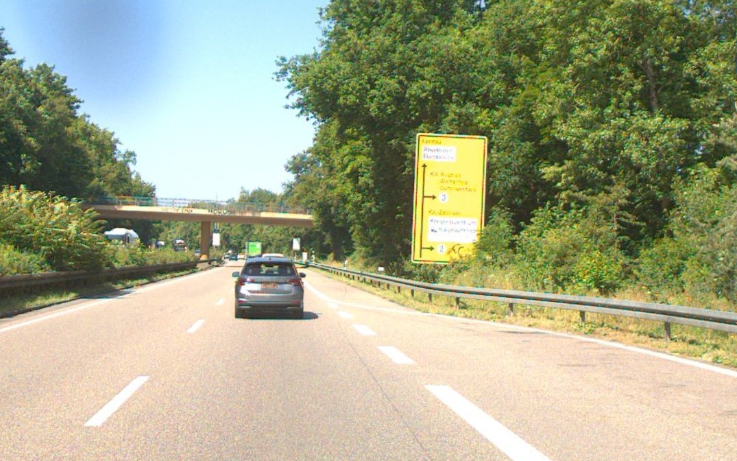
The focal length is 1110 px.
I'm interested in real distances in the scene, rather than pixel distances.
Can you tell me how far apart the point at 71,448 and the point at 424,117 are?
4292cm

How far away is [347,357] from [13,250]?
18597 millimetres

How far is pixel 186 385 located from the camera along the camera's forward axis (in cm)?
1283

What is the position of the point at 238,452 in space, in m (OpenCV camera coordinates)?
(-0.99, 1.62, 8.42)

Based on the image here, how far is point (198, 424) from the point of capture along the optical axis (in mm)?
9892

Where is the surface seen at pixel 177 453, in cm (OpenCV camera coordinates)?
(-148, 164, 848)

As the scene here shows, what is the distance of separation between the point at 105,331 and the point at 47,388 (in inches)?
366

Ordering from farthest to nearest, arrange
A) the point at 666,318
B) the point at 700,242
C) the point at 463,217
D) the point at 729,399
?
1. the point at 463,217
2. the point at 700,242
3. the point at 666,318
4. the point at 729,399

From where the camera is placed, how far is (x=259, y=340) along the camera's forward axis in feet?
64.9

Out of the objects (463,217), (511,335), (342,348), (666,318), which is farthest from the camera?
(463,217)

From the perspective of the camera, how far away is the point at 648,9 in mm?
38517

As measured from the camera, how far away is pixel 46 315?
25.9 m

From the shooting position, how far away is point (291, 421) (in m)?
10.2

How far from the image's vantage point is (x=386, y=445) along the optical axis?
9.05 metres

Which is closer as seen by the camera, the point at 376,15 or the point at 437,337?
the point at 437,337

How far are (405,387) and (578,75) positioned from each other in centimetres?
2972

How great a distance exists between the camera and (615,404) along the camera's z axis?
39.5 feet

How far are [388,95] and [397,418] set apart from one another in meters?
39.8

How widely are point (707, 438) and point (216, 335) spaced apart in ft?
41.7

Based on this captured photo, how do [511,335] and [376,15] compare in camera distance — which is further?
[376,15]

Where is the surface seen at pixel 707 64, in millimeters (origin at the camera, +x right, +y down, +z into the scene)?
(11326, -5286, 37909)

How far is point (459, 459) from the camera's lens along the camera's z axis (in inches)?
335

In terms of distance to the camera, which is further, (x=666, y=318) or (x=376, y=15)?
(x=376, y=15)
